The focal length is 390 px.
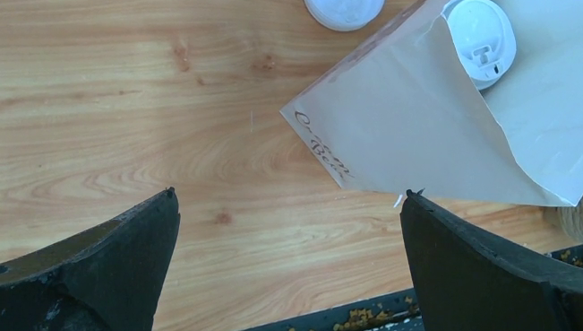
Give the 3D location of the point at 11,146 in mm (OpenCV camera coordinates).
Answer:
(-251, -17, 344)

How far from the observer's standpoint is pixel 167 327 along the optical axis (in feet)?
1.24

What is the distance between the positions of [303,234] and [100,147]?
22.1 centimetres

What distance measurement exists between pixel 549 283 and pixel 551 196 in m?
0.14

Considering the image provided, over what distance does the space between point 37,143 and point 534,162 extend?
39.4 centimetres

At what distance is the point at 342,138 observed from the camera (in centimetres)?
33.2

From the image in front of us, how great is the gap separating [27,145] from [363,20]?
355 mm

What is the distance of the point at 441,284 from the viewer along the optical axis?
0.363 ft

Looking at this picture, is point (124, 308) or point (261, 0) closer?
point (124, 308)

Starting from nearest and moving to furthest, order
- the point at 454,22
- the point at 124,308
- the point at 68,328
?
1. the point at 68,328
2. the point at 124,308
3. the point at 454,22

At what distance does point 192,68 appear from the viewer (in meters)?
0.39

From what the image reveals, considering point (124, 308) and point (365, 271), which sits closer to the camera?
point (124, 308)

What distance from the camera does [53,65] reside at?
356 millimetres

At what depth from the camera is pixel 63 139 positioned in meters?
0.36

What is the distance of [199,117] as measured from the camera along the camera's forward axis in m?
0.39

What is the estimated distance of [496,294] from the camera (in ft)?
0.27

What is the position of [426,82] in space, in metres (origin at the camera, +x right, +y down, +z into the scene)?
(0.070, -0.043, 0.198)

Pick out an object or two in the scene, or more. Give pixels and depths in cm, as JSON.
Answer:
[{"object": "bag", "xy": [421, 105], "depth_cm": 21.4}]
